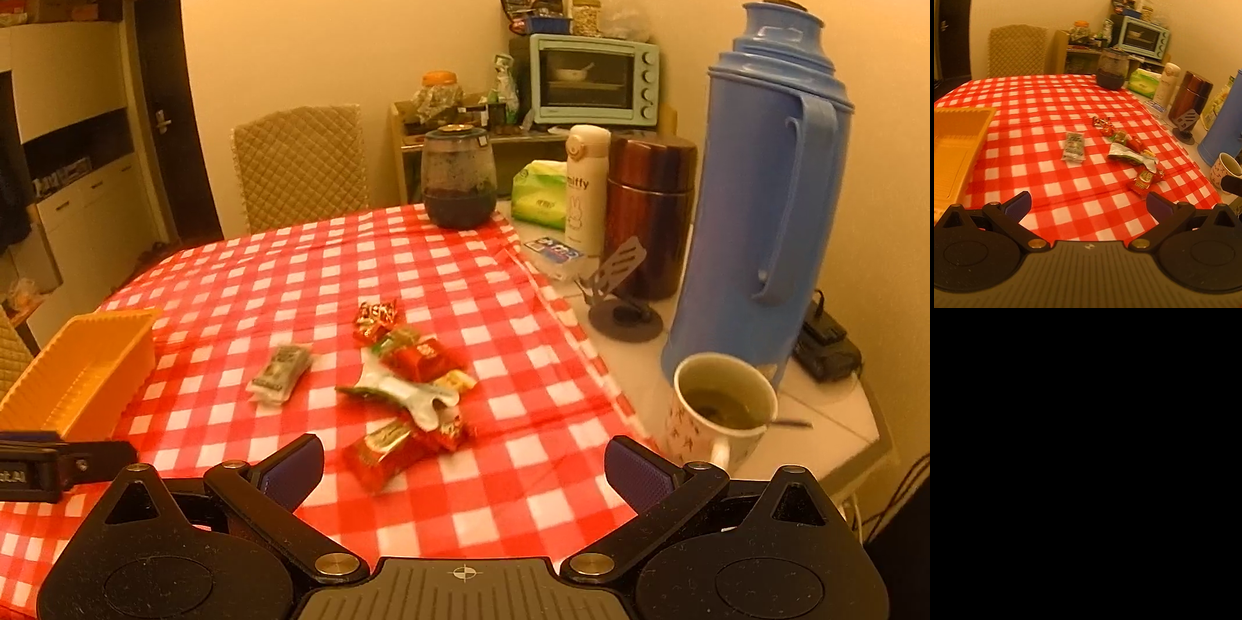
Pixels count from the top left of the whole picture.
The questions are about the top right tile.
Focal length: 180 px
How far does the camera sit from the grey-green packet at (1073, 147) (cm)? 36.6 centimeters
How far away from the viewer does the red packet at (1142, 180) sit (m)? 0.323 meters
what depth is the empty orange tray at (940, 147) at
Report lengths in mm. 312 millimeters
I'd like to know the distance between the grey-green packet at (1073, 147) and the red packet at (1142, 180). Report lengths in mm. 154 millimeters
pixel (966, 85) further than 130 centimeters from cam no
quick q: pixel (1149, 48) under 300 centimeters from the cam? yes
